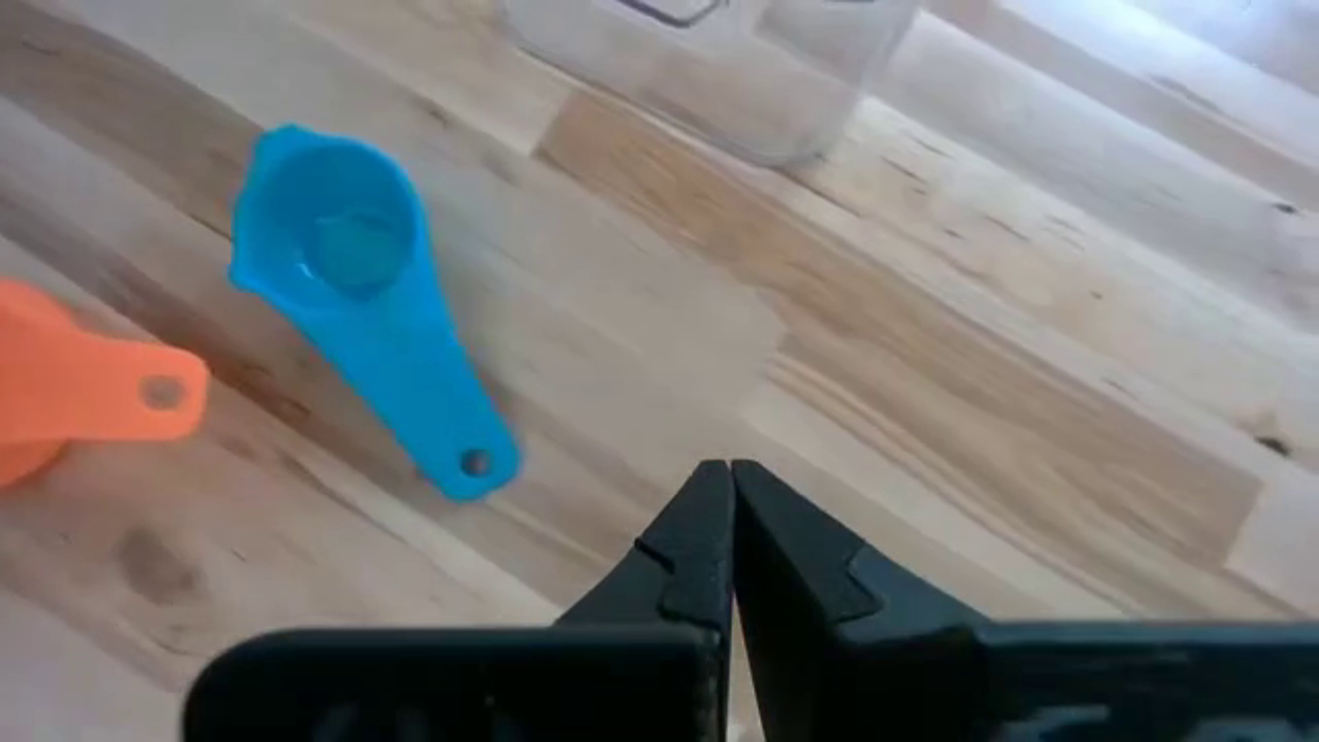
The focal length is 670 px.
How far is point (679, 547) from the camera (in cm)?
7.3
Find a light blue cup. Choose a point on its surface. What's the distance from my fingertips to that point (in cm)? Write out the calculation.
Where the fingertips would meet: pixel (736, 488), depth ≈ 10.9 cm
Light blue cup: pixel (332, 238), depth ≈ 24.0 cm
Forward = object depth − fingertip depth = 24.0 − 10.9 = 13.1 cm
Right of the fingertips ≈ -13.3 cm
Down from the fingertips ≈ -6.8 cm
Straight-line distance = √(forward² + right² + down²) = √(13.1² + (-13.3)² + (-6.8)²) = 19.9 cm
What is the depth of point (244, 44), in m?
0.267
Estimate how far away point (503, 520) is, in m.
0.234
